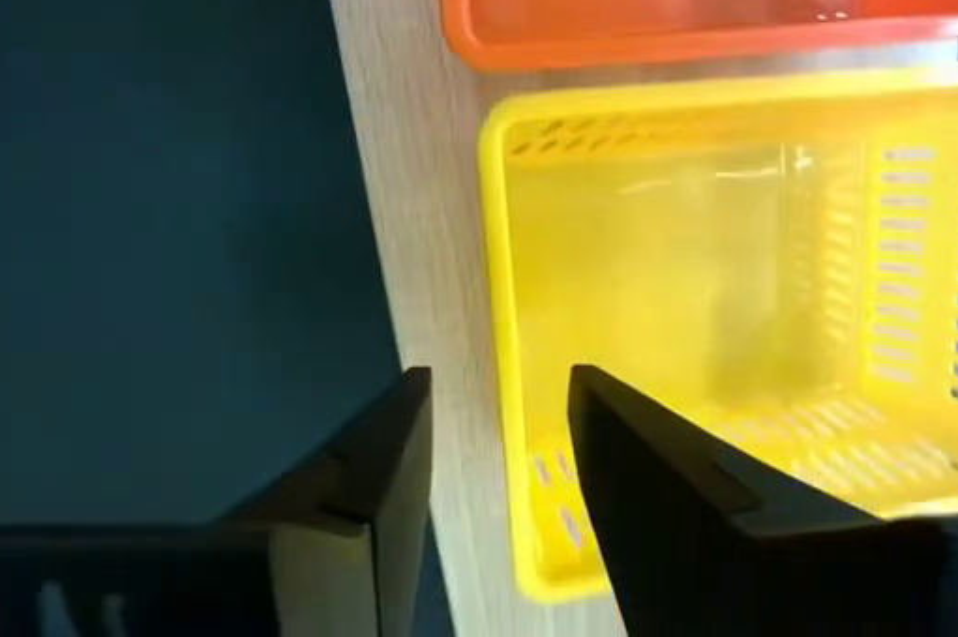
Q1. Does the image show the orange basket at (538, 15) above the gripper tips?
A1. Yes.

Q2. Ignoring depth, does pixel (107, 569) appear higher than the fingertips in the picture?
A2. No.

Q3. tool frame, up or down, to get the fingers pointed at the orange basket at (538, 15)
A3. Up.

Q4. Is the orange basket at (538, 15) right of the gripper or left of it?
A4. Right.

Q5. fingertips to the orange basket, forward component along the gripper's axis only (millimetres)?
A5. 109 millimeters.

